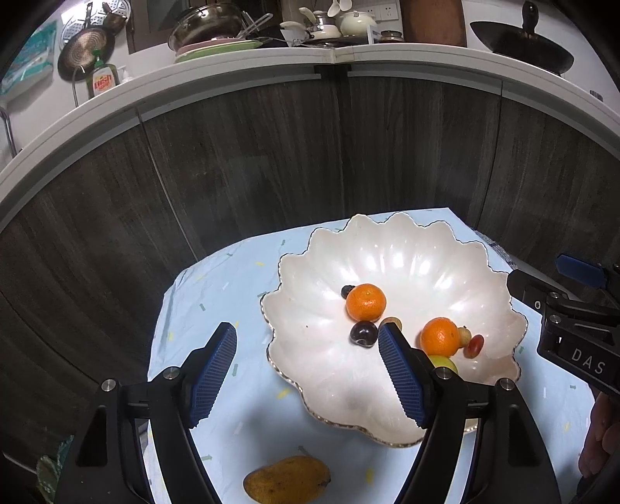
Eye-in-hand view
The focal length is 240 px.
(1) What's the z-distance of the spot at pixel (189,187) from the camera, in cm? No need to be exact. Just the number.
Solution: 36
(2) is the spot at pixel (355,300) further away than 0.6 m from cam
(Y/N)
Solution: N
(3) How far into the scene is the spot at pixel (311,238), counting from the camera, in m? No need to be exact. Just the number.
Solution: 0.30
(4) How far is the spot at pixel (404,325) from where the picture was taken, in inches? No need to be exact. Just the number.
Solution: 10
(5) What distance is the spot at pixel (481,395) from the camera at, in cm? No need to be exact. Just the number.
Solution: 6
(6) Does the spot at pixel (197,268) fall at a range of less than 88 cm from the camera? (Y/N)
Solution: Y
